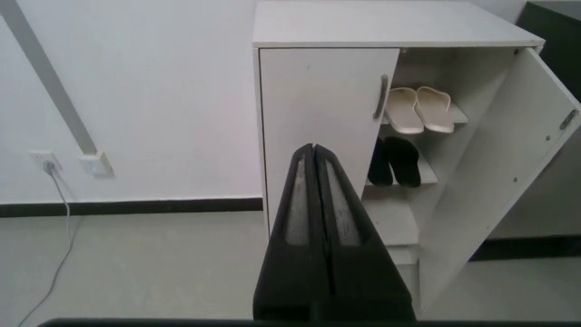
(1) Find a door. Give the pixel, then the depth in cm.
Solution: <508, 155>, 60.2cm
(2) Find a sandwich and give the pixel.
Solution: not visible
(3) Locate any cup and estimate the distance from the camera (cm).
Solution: no cup in view
